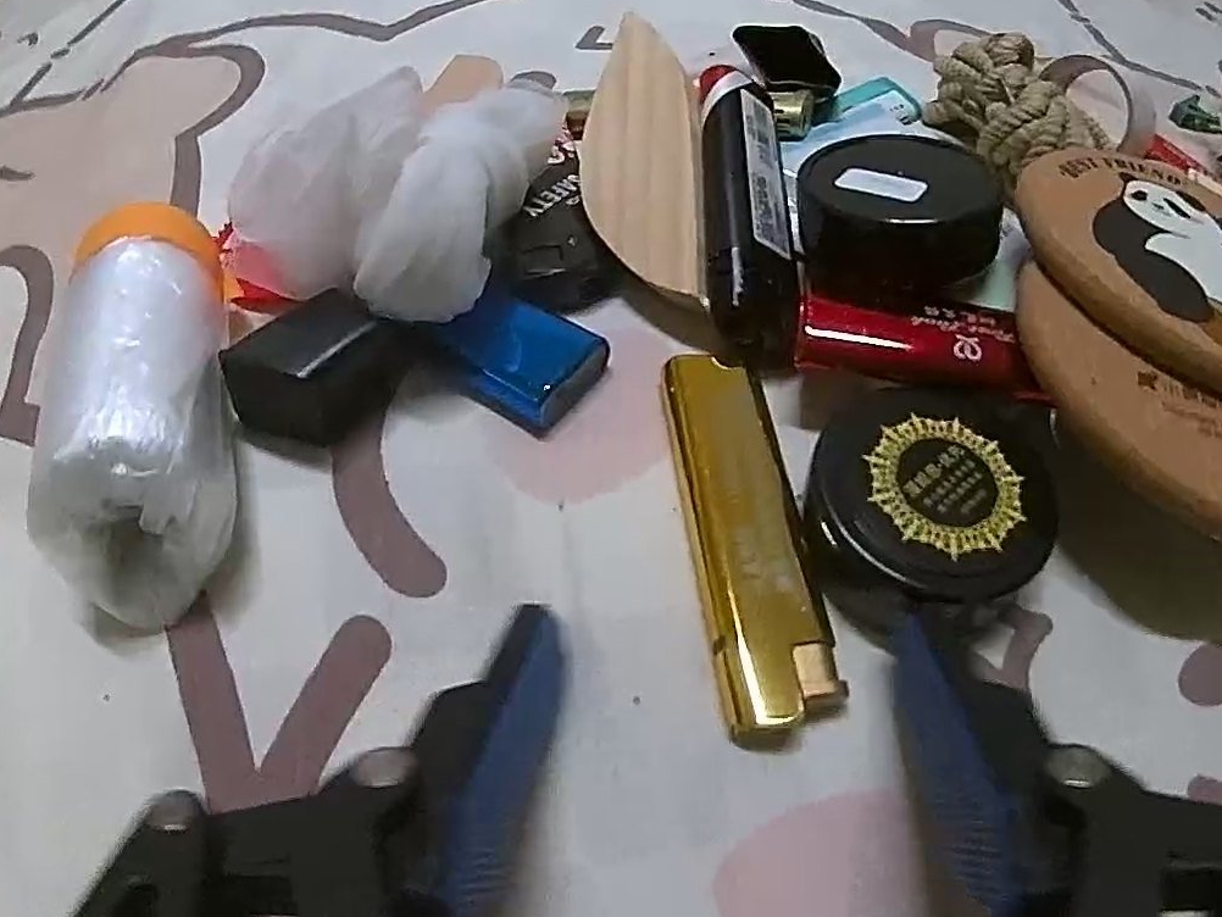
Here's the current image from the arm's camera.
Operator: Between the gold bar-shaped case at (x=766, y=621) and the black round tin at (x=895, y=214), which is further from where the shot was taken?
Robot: The farther one is the black round tin.
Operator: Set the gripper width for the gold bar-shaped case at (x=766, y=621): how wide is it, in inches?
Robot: I'd estimate 0.8 inches.
